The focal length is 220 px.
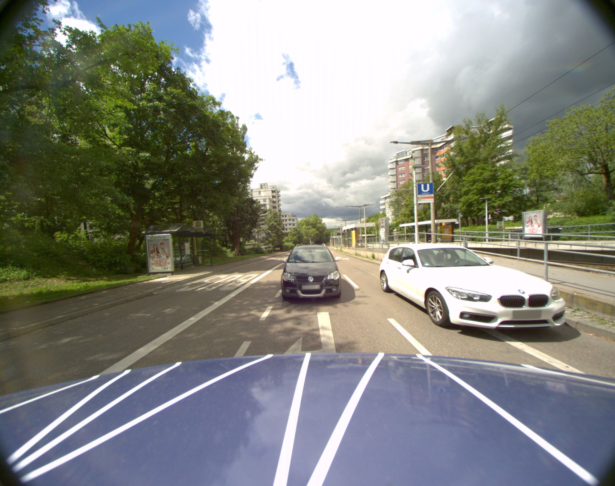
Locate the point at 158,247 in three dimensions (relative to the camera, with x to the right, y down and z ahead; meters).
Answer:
(-7.91, 0.12, 11.38)

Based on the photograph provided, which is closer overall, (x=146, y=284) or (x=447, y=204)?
(x=146, y=284)

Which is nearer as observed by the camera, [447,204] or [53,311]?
[53,311]

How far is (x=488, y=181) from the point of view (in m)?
41.9

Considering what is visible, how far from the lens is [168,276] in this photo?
1192cm

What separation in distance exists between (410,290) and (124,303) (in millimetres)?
7932

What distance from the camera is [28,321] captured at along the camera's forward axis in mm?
5011

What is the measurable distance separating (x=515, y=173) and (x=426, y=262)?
47872mm

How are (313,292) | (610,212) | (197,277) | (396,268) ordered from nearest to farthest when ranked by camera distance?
(313,292), (396,268), (197,277), (610,212)

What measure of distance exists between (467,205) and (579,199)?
43.7 feet

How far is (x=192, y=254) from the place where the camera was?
59.2 feet

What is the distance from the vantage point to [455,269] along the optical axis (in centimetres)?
482

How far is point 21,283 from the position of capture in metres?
9.27

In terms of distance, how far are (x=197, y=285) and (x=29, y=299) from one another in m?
4.99

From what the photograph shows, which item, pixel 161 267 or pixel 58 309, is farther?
pixel 161 267

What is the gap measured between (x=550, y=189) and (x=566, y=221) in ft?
102

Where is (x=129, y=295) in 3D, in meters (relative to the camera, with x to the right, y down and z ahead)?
(-6.22, 1.72, 7.49)

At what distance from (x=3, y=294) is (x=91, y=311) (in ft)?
21.3

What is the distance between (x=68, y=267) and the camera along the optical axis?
38.9ft

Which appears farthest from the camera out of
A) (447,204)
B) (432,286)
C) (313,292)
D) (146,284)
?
(447,204)

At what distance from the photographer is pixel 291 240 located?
73.8m

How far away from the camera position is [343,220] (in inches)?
3053

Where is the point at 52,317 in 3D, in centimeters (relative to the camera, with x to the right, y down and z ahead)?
(-625, 175, 527)
